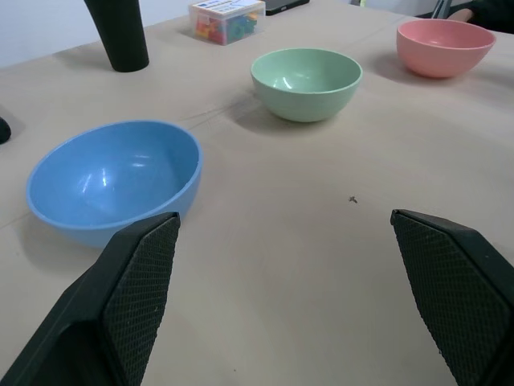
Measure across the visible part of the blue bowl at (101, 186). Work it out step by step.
Actual size ~ 12.8 cm
Endpoints: (32, 212), (201, 150)
Apparent size = sqrt((201 - 32)**2 + (212 - 150)**2) = 180 px
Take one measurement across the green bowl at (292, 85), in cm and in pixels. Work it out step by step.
Actual size ~ 11.4 cm
Endpoints: (254, 85), (357, 85)
Apparent size = 357 - 254 = 103 px
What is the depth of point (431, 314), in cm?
8.1
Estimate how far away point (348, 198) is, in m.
0.297
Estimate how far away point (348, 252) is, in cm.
25.0
